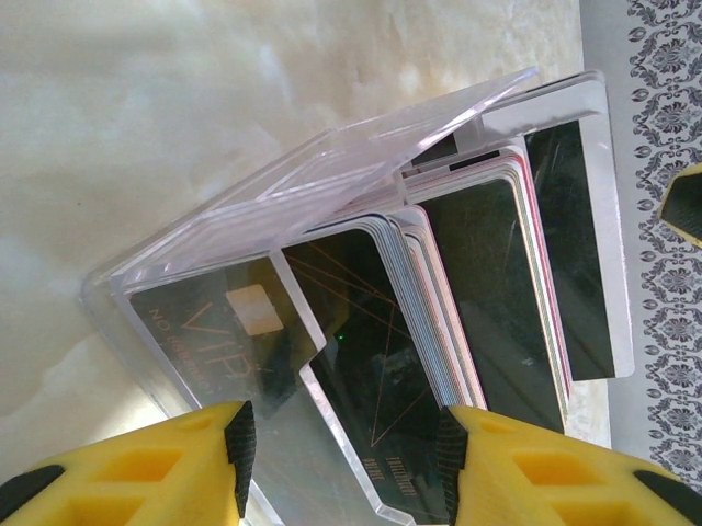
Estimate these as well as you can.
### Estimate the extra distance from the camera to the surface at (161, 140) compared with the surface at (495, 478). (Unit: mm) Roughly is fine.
44 mm

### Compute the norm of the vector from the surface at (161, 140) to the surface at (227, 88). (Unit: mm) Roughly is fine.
27 mm

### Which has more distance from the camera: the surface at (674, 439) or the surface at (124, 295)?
The surface at (674, 439)

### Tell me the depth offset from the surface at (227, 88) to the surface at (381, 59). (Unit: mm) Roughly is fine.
55 mm

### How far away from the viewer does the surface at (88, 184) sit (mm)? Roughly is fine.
93 mm

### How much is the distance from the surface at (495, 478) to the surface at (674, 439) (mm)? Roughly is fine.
636 mm

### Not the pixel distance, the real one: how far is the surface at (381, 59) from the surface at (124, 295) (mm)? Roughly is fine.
137 mm

